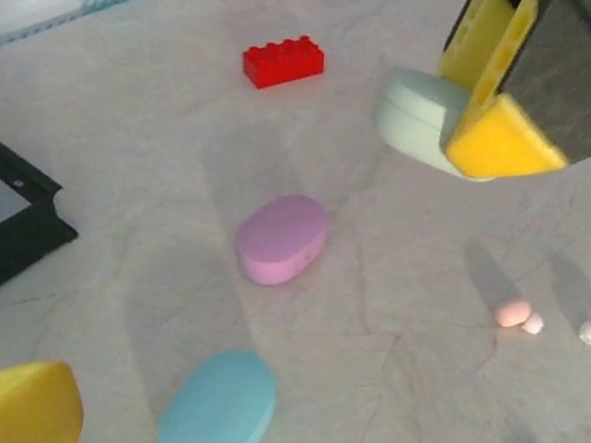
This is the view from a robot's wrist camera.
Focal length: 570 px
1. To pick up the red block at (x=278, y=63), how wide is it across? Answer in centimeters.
Something like 3.3 centimeters.
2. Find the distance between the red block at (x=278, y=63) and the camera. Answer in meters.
Its depth is about 0.472 meters.
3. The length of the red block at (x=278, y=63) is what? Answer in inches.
2.7 inches.
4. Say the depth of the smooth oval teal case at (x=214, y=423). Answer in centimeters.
I'd say 24.4 centimeters.
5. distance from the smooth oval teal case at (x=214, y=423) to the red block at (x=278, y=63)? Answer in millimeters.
304 millimeters
